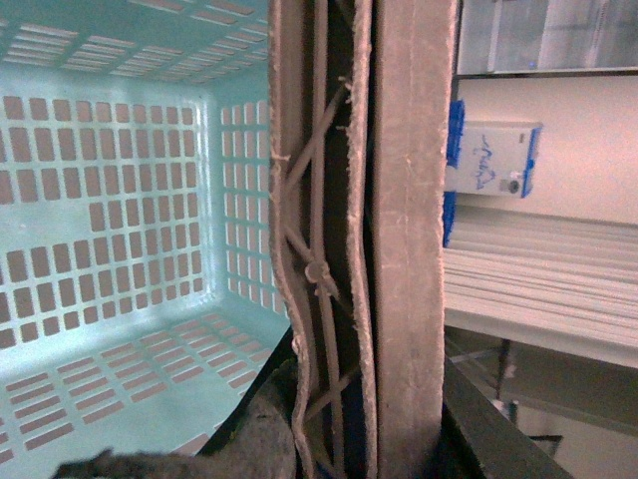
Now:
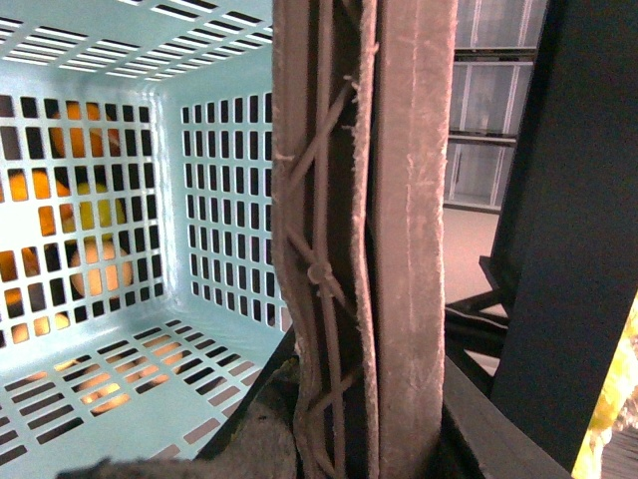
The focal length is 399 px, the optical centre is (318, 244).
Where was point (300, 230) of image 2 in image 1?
moved
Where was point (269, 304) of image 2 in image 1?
hidden
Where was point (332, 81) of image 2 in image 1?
moved
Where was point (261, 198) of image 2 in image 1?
hidden
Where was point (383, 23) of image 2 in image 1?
moved
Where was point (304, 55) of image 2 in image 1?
moved
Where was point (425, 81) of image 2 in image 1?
moved
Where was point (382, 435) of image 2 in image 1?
on the gripper
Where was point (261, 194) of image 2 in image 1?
hidden
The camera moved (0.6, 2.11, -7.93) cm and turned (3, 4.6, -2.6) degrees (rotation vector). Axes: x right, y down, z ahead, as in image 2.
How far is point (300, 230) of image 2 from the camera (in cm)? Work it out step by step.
Same point in image 1: it moved, so can't triangulate
Depth by eye ≈ 7.6 cm
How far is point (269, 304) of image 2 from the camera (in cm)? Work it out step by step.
Same point in image 1: hidden, so can't triangulate
Depth by eye ≈ 34.3 cm
